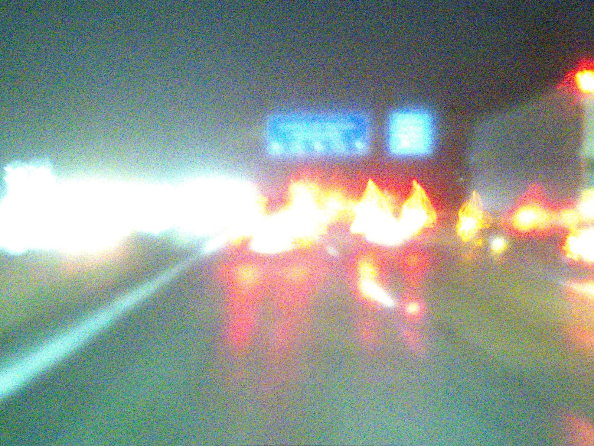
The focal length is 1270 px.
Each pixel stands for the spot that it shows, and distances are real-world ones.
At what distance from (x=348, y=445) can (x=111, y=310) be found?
9.82 m

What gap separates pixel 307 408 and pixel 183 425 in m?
1.27

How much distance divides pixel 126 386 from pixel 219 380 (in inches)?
34.8

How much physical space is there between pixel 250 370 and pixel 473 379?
6.67ft

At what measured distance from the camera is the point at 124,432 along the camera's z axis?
8407mm

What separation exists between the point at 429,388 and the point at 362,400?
116 centimetres

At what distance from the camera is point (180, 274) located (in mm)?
26864

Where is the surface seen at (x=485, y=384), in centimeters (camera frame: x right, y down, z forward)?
(161, 137, 1087)

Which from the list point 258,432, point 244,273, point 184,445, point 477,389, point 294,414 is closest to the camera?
point 184,445

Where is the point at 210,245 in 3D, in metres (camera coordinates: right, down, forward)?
(-2.02, 0.52, 29.72)

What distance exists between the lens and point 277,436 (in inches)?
333

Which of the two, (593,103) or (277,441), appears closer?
(277,441)

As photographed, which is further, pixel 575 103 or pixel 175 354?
pixel 575 103

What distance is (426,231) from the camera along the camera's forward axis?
39616 millimetres

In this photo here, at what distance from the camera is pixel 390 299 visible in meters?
20.1

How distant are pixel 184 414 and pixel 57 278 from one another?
9.83 meters

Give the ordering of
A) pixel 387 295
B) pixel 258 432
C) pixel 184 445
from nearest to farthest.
pixel 184 445
pixel 258 432
pixel 387 295

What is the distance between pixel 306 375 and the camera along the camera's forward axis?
11.3 meters

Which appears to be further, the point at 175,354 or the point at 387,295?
the point at 387,295

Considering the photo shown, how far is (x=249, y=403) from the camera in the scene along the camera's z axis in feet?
31.9

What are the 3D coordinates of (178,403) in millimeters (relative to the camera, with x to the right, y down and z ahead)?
(-886, 1344, 9523)

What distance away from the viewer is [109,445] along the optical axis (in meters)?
8.02

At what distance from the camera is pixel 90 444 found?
8.12 metres
